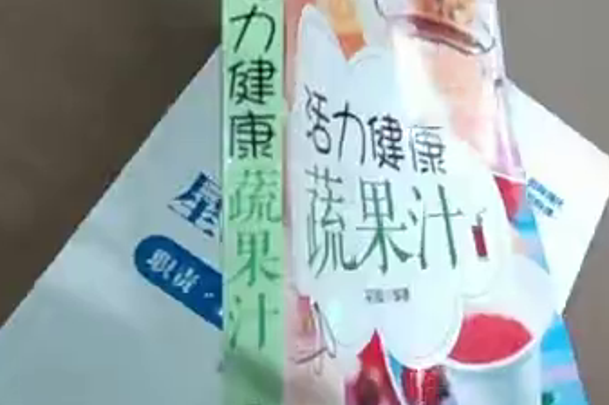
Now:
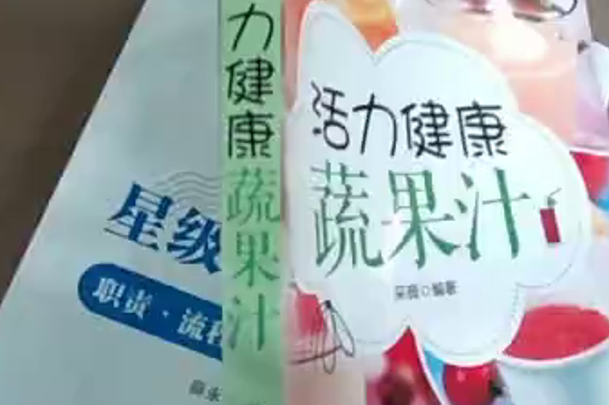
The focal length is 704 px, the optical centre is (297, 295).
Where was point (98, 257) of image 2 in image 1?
[157, 230]
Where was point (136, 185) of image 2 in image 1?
[202, 174]
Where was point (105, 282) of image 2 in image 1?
[159, 254]
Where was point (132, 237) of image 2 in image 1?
[191, 219]
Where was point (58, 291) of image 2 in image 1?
[115, 252]
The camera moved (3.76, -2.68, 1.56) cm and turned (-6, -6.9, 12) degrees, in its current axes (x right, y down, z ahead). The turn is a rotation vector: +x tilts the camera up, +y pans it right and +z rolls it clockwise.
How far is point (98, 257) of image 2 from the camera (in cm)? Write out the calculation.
Match in image 1: (157, 230)
Lens distortion: small
Corrected for the turn = (157, 230) rotated by (6, 6.9, -12) degrees = (224, 179)
Shift in x = 224 - 98 = 126 px
Pixels from centre = 224 - 297 = -73 px
Depth = (focal length × move right - pixels from centre × move ahead) / shift = (704 × 3.76 - (-73) × 1.56) / 126 = (2647.04 - (-113.88)) / 126 = 2760.92 / 126 = 21.9 cm
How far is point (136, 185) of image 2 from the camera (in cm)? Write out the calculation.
Match in image 1: (202, 174)
Lens distortion: small
Corrected for the turn = (202, 174) rotated by (6, 6.9, -12) degrees = (255, 113)
Shift in x = 255 - 136 = 119 px
Pixels from centre = 255 - 297 = -42 px
Depth = (focal length × move right - pixels from centre × move ahead) / shift = (704 × 3.76 - (-42) × 1.56) / 119 = (2647.04 - (-65.52)) / 119 = 2712.56 / 119 = 22.8 cm
